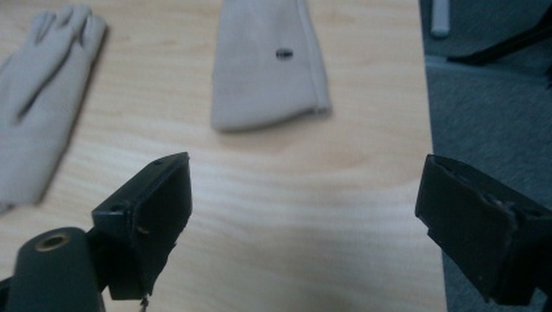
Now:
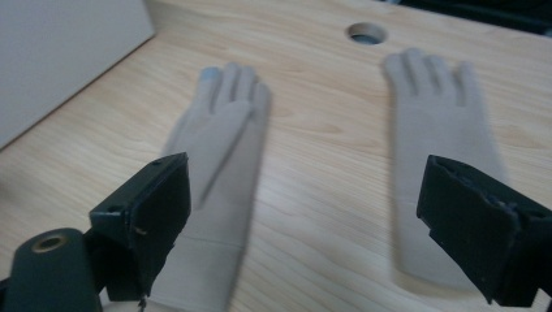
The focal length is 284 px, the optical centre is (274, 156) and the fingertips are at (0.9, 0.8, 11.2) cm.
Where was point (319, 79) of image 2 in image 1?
[159, 7]
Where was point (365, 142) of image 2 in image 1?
[198, 45]
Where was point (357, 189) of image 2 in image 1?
[186, 81]
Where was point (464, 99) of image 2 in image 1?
out of view
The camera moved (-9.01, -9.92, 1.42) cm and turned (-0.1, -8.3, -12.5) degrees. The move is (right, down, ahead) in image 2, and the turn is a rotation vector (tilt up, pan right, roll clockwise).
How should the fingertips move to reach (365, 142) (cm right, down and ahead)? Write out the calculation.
In image 1: (198, 45)
Lens distortion: small
With the camera's turn undone = (198, 45) rotated by (0.1, 8.3, 12.5) degrees = (265, 38)
Parallax in y = 38 - 142 = -104 px
Pixels from centre = 38 - 156 = -118 px
Depth = (focal length * move down - pixels from centre * move ahead) / parallax = (284 * (-9.92) - (-118) * 1.42) / (-104) = (-2817.28 - (-167.56)) / (-104) = -2649.72 / (-104) = 25.5 cm
Right of the camera = (x - centre x) * depth / focal length = (365 - 274) * 25.5 / 284 = 8.2 cm
Down from the camera = (y - centre y) * depth / focal length = (142 - 156) * 25.5 / 284 = -1.3 cm
Offset = (right, down, depth) - fingertips = (8.2, -1.3, 25.5) - (0.9, 0.8, 11.2) = (7.3, -2.1, 14.3) cm
Is that point where the fingertips would close? no
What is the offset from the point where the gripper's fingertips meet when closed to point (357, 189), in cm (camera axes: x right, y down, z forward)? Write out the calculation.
In image 1: (186, 81)
Lens distortion: small
With the camera's turn undone = (186, 81) rotated by (0.1, 8.3, 12.5) degrees = (247, 70)
Parallax in y = 70 - 189 = -119 px
Pixels from centre = 70 - 156 = -86 px
Depth = (focal length * move down - pixels from centre * move ahead) / parallax = (284 * (-9.92) - (-86) * 1.42) / (-119) = (-2817.28 - (-122.12)) / (-119) = -2695.16 / (-119) = 22.6 cm
Right of the camera = (x - centre x) * depth / focal length = (357 - 274) * 22.6 / 284 = 6.6 cm
Down from the camera = (y - centre y) * depth / focal length = (189 - 156) * 22.6 / 284 = 2.6 cm
Offset = (right, down, depth) - fingertips = (6.6, 2.6, 22.6) - (0.9, 0.8, 11.2) = (5.7, 1.8, 11.4) cm
Is that point where the fingertips would close? no
